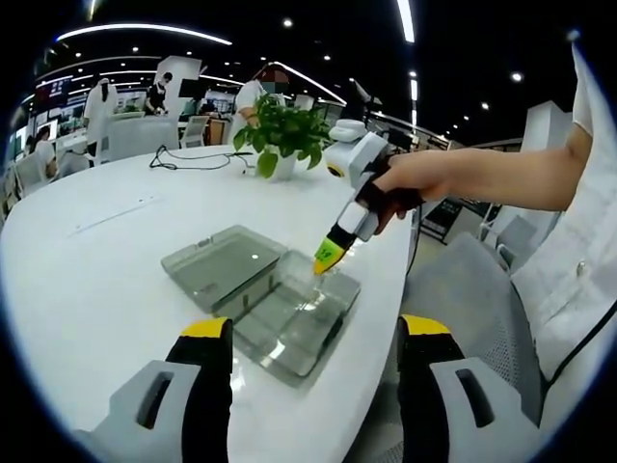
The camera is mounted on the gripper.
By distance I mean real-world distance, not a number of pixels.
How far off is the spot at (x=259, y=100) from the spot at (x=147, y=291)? 70.7 cm
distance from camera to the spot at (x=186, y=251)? 25.6 cm
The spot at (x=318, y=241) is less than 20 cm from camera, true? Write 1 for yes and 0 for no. 0
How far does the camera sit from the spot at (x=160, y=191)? 44.2 cm
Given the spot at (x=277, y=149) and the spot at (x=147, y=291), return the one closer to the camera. the spot at (x=147, y=291)
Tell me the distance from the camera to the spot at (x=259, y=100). 62.5 cm
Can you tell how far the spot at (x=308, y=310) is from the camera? 26.6 cm
